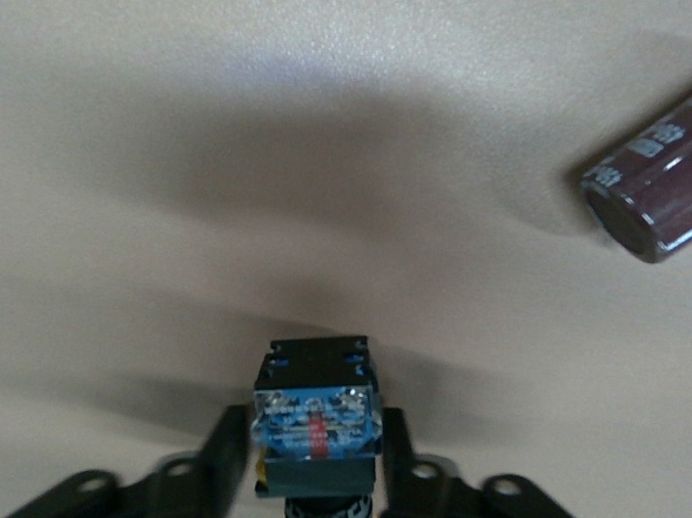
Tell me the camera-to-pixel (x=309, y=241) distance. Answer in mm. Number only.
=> 137
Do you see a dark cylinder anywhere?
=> yes
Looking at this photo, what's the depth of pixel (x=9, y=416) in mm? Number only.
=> 160
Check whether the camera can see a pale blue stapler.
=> no
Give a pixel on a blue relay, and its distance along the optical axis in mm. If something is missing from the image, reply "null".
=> (x=317, y=417), 125 millimeters
